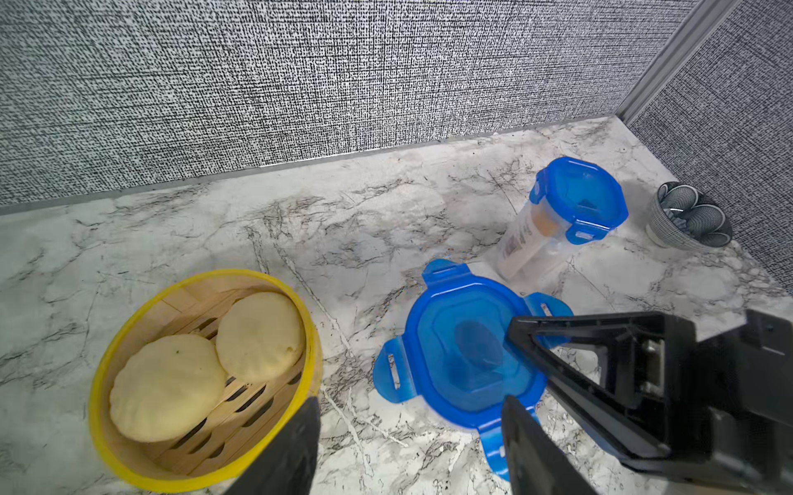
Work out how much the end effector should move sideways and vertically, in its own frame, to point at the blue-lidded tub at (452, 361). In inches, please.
Right by 1.1 inches; down by 1.4 inches.
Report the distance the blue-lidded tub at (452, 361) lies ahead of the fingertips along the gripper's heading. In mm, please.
Roughly 53 millimeters.
